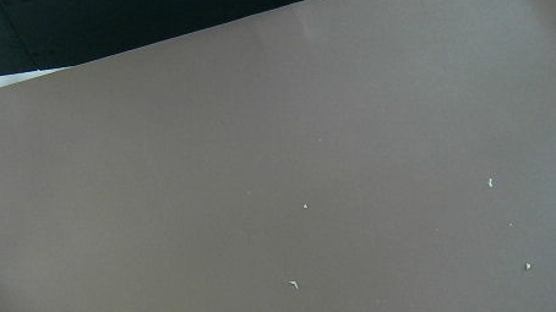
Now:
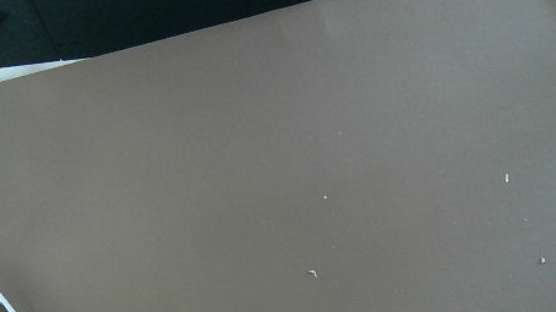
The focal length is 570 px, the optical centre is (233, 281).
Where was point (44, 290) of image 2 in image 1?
[21, 307]
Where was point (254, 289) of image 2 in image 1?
[234, 302]
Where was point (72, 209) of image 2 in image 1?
[48, 224]
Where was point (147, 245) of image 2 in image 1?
[125, 259]
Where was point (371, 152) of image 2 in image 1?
[352, 159]
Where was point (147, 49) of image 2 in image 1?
[122, 58]
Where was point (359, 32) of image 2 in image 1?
[338, 36]
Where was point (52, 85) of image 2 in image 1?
[26, 97]
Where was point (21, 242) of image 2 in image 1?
out of view
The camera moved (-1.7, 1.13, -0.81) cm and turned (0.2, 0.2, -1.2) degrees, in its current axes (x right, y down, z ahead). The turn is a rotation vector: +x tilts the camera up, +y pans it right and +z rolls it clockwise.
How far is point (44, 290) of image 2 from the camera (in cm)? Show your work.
Match in image 1: (21, 307)
Lens distortion: small
Without the rotation = (21, 307) rotated by (-0.2, -0.2, 1.2) degrees = (18, 305)
Disparity in x = 18 - 44 = -26 px
Pixels from centre = 18 - 233 = -215 px
Depth = (focal length × move right - pixels from centre × move ahead) / disparity = (570 × (-1.7) - (-215) × (-0.81)) / (-26) = (-969 - 174.15) / (-26) = -1143.15 / (-26) = 44.0 cm
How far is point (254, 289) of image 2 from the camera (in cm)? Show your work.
Match in image 1: (234, 302)
Lens distortion: small
Without the rotation = (234, 302) rotated by (-0.2, -0.2, 1.2) degrees = (232, 304)
Disparity in x = 232 - 254 = -22 px
Pixels from centre = 232 - 233 = -1 px
Depth = (focal length × move right - pixels from centre × move ahead) / disparity = (570 × (-1.7) - (-1) × (-0.81)) / (-22) = (-969 - 0.81) / (-22) = -969.81 / (-22) = 44.1 cm
